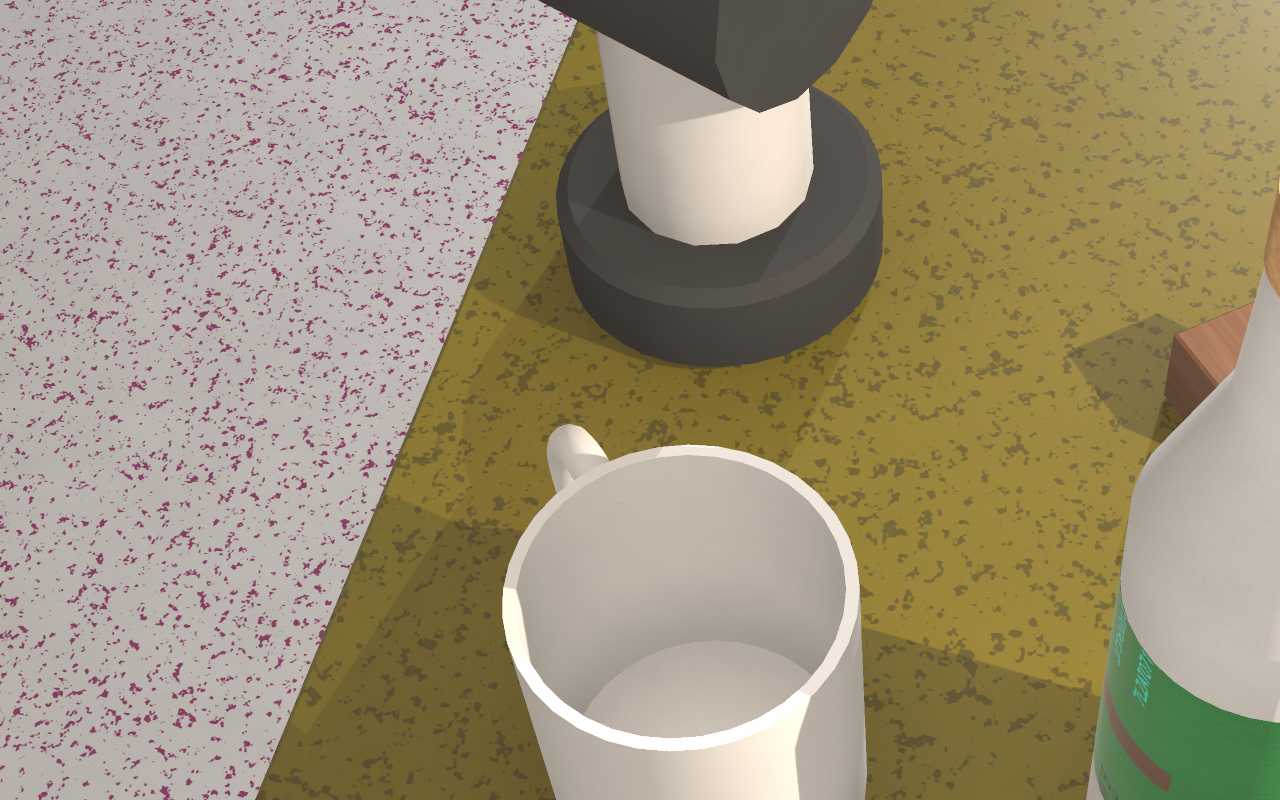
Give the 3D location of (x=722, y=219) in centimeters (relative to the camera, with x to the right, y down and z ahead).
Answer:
(2.4, -5.2, 57.3)

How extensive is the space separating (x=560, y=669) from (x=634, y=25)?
163 millimetres

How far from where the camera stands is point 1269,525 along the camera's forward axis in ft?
1.16

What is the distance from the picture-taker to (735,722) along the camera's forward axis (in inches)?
20.51

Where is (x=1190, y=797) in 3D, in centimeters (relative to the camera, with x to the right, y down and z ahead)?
(11.5, 8.3, 41.9)

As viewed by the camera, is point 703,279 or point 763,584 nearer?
point 763,584

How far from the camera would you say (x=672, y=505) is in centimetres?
48.6

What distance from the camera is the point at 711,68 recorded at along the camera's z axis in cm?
49.4

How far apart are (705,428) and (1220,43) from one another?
22.5 cm

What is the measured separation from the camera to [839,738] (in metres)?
0.46

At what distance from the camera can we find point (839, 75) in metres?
0.67

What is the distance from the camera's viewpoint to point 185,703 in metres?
1.49

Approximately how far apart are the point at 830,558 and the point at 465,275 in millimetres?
1281

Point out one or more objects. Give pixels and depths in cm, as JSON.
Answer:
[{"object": "mug", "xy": [688, 629], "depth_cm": 53.2}]

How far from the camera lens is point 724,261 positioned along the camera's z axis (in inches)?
22.73

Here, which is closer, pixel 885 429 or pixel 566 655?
pixel 566 655

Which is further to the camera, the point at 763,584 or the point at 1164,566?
the point at 763,584

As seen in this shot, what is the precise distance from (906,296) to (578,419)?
0.351ft
